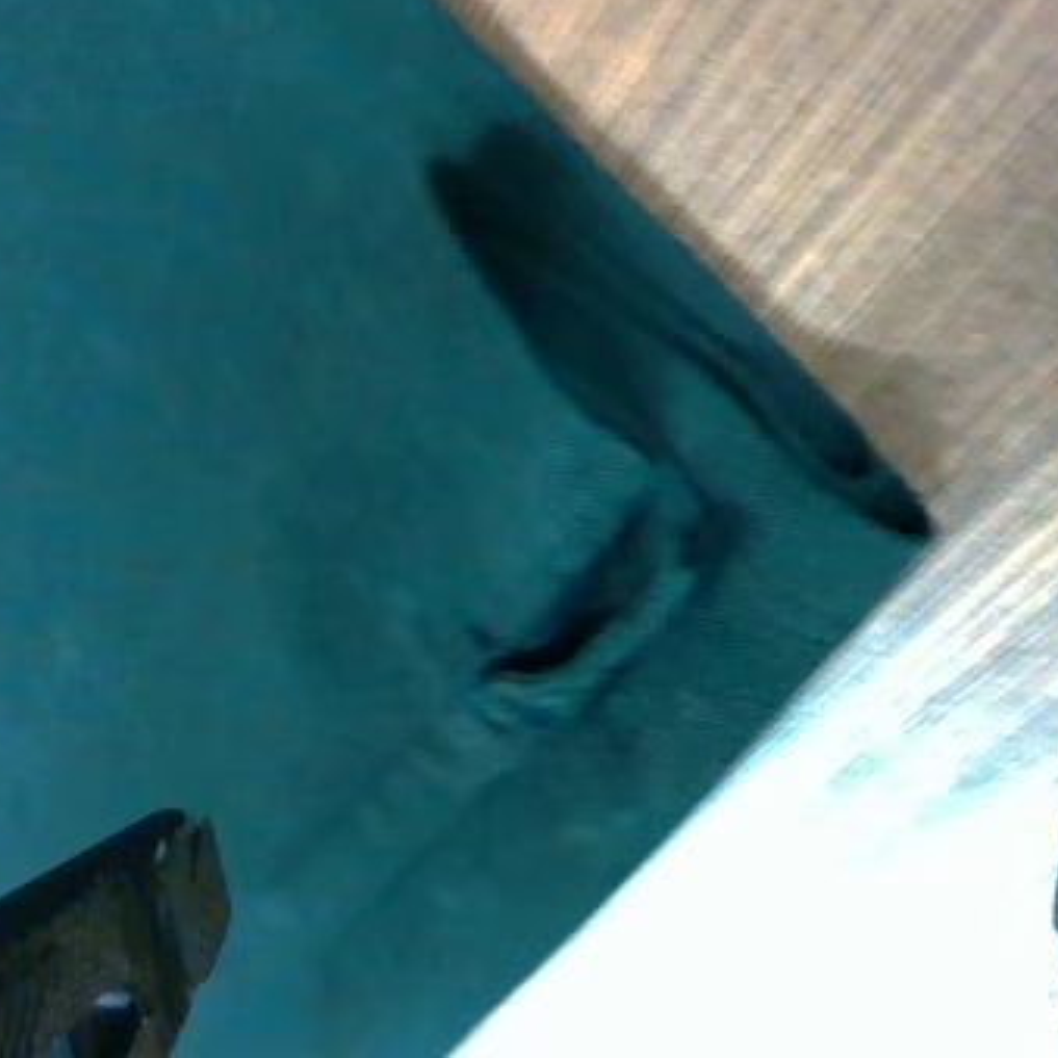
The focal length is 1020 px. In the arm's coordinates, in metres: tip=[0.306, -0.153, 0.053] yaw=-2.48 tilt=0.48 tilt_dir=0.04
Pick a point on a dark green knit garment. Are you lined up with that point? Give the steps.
Dark green knit garment: at (257, 482)
Where the gripper would land: (806, 661)
Offset right in the picture ≈ -0.107 m
Offset up in the picture ≈ 0.020 m
Picture right, in the arm's axes = (cos(yaw), sin(yaw)) = (cos(-2.48), sin(-2.48)) = (-0.789, -0.614)
Picture up, in the arm's axes = (-sin(yaw), cos(yaw)) = (0.614, -0.789)
Move = offset right * picture right + offset up * picture up = -0.107 * (-0.789, -0.614) + 0.020 * (0.614, -0.789) = (0.097, 0.050) m
Target = tip + move = (0.306, -0.153) + (0.097, 0.050) = (0.403, -0.103) m
Distance to move = sqrt(0.097^2 + 0.050^2) = 0.109 m
Lined up (within 0.02 m)? 0.109 >= 0.02, so no
